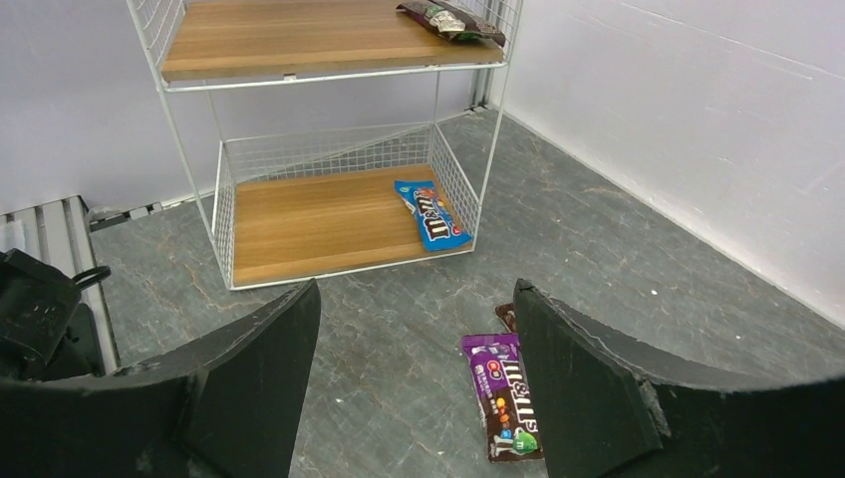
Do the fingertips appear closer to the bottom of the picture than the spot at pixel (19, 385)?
no
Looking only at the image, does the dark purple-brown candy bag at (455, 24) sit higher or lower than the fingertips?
higher
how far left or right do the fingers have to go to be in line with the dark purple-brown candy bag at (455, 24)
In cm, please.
right 3.3
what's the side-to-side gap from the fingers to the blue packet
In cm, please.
right 3.2
